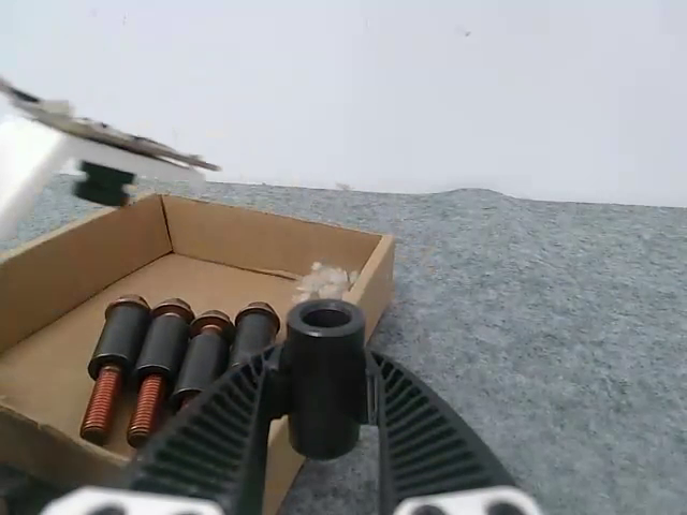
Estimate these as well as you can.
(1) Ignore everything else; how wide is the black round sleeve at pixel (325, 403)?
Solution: 1.9 centimetres
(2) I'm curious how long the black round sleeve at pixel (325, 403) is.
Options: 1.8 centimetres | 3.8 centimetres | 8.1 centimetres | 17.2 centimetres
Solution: 3.8 centimetres
